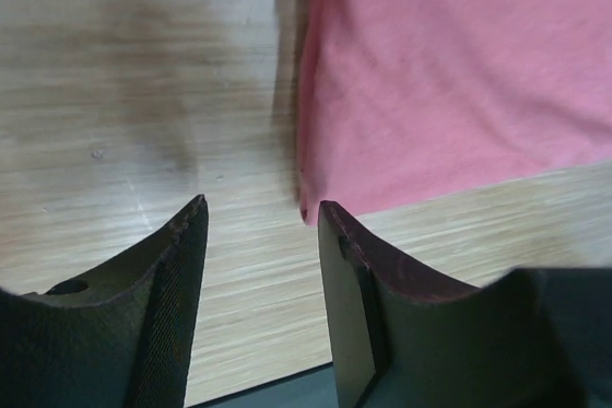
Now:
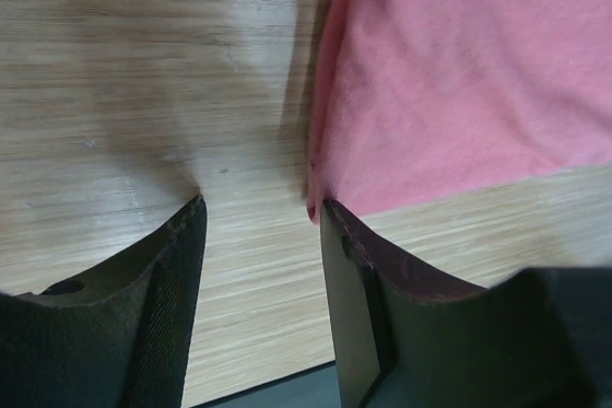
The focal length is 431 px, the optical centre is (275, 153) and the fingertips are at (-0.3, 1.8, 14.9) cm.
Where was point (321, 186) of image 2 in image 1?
[310, 189]
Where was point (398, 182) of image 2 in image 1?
[382, 184]
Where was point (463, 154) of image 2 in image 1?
[446, 158]
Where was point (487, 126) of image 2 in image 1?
[466, 131]
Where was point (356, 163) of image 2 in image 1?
[340, 168]
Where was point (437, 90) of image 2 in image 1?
[411, 99]
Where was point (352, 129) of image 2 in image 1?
[332, 137]
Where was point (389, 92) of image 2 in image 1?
[364, 103]
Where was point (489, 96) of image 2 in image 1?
[461, 104]
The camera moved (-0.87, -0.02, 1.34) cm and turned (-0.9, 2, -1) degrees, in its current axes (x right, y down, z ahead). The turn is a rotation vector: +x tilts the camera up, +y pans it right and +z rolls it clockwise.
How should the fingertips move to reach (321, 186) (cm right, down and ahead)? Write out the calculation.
Same point in image 1: (310, 189)
Lens distortion: small
Without the rotation = (310, 189) rotated by (0.9, -2, 1) degrees = (294, 183)
Disparity in x = 294 − 321 = -27 px
Pixels from centre = 294 − 275 = 19 px
Depth = (focal length × move right − pixels from centre × move ahead) / disparity = (431 × (-0.87) − 19 × 1.34) / (-27) = (-374.97 − 25.46) / (-27) = -400.43 / (-27) = 14.8 cm
Right of the camera = (x − centre x) × depth / focal length = (321 − 275) × 14.8 / 431 = 1.6 cm
Down from the camera = (y − centre y) × depth / focal length = (186 − 153) × 14.8 / 431 = 1.1 cm
Offset = (right, down, depth) − fingertips = (1.6, 1.1, 14.8) − (-0.3, 1.8, 14.9) = (1.9, -0.7, -0.1) cm
Is that point where the fingertips would close? yes
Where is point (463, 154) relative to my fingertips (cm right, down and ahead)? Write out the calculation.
Same point in image 1: (446, 158)
Lens distortion: small
Without the rotation = (446, 158) rotated by (0.9, -2, 1) degrees = (429, 154)
Disparity in x = 429 − 463 = -34 px
Pixels from centre = 429 − 275 = 154 px
Depth = (focal length × move right − pixels from centre × move ahead) / disparity = (431 × (-0.87) − 154 × 1.34) / (-34) = (-374.97 − 206.36) / (-34) = -581.33 / (-34) = 17.1 cm
Right of the camera = (x − centre x) × depth / focal length = (463 − 275) × 17.1 / 431 = 7.5 cm
Down from the camera = (y − centre y) × depth / focal length = (154 − 153) × 17.1 / 431 = 0.0 cm
Offset = (right, down, depth) − fingertips = (7.5, 0.0, 17.1) − (-0.3, 1.8, 14.9) = (7.8, -1.8, 2.2) cm
Is that point where the fingertips would close? no
